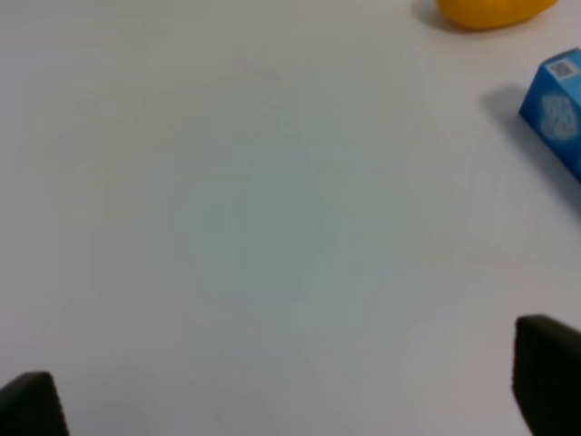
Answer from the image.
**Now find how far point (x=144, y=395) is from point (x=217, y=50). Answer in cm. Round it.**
36cm.

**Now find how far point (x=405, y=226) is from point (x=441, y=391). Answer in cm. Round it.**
13cm.

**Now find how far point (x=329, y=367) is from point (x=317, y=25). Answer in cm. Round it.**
38cm.

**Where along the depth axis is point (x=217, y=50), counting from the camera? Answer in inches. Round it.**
23in.

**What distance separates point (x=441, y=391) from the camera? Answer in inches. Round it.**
14in.

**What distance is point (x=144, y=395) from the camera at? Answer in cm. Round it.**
36cm.

